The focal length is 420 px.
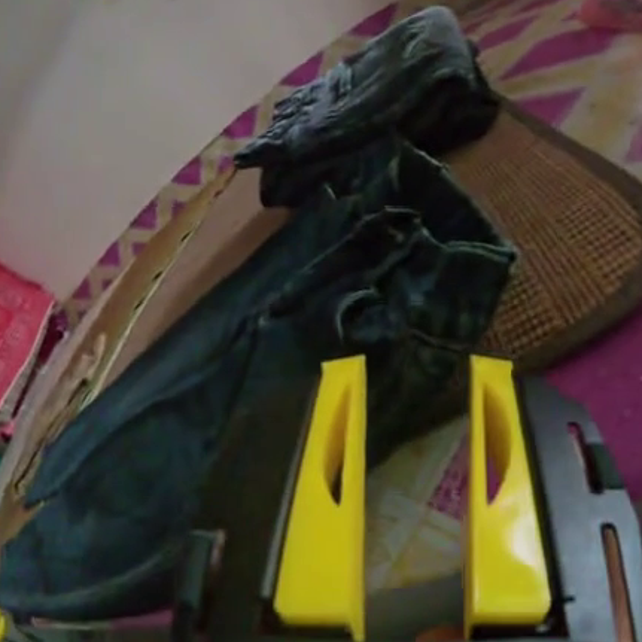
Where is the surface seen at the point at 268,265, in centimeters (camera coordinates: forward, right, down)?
(68.2, -8.5, -8.8)

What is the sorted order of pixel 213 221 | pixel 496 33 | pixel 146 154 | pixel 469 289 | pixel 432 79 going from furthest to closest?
pixel 146 154, pixel 213 221, pixel 496 33, pixel 432 79, pixel 469 289

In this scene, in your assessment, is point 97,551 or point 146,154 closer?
point 97,551

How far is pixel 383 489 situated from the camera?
0.932 feet

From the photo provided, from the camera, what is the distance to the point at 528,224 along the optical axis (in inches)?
13.67

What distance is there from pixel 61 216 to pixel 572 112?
10.581 ft

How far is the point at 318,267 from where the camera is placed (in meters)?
0.461

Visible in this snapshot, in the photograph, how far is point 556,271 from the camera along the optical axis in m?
0.288

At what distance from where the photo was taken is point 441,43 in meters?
0.544

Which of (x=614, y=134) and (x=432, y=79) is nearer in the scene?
(x=614, y=134)

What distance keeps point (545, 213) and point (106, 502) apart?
2.220 ft

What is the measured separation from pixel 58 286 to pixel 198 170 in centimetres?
160.9

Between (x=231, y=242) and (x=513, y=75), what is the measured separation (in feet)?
2.412

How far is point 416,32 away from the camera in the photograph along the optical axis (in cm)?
62.9

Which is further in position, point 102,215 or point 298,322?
point 102,215

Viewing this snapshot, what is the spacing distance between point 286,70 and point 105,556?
2.304 m

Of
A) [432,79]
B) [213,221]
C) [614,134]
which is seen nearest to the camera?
[614,134]

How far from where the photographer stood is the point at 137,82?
2.194 m

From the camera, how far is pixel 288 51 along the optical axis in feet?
6.708

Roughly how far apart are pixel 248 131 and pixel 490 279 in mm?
2402

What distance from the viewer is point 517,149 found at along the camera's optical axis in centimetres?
45.1

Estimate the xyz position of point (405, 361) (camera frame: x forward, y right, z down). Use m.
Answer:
(0.260, 0.052, 0.025)

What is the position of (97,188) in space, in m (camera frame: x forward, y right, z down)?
(2.634, -1.517, -0.882)
